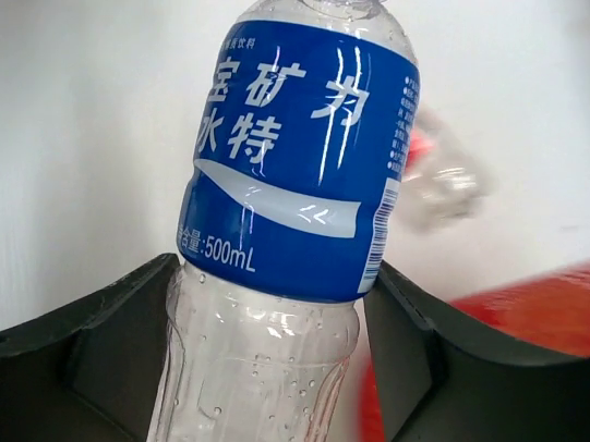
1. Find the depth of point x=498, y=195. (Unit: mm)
Somewhere near 429 mm.
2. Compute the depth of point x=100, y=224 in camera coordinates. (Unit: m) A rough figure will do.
I'd estimate 0.30 m.
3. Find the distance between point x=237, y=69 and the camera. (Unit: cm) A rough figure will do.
Estimated at 11 cm.
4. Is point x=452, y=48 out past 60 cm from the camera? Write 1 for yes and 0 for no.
0
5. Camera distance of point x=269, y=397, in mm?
It's 117 mm away.
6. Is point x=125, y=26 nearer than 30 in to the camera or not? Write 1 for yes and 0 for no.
1
